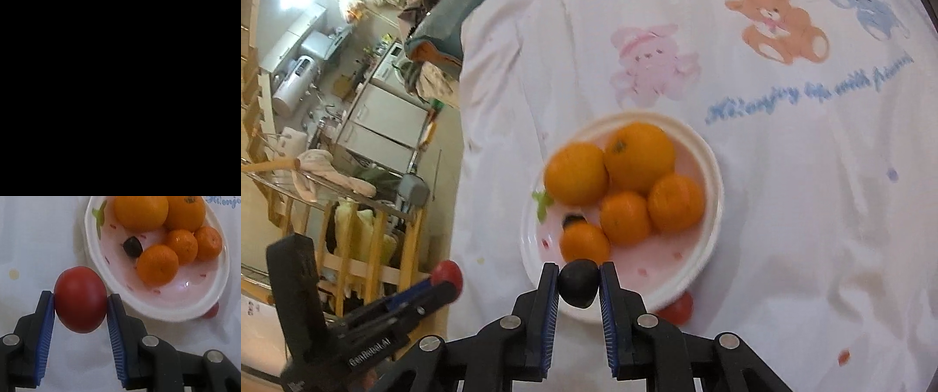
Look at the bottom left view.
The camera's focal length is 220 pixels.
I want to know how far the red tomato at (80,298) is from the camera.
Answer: about 115 mm
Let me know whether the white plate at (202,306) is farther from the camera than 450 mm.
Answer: no
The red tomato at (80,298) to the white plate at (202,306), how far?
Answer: about 173 mm
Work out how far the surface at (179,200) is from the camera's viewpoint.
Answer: about 235 mm
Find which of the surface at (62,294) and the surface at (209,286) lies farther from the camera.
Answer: the surface at (209,286)
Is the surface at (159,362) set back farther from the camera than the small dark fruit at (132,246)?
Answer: no
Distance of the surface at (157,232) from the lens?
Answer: about 264 mm
